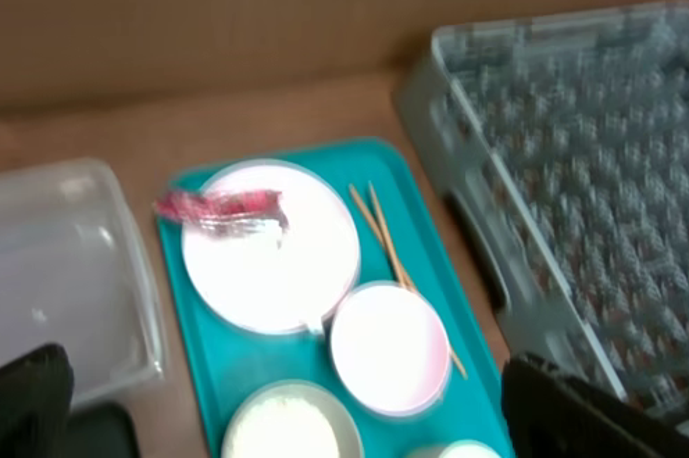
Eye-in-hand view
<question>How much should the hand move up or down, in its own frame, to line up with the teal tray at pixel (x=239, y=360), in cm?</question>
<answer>25.4 down</answer>
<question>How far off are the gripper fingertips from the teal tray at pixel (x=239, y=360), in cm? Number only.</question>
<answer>36.7</answer>
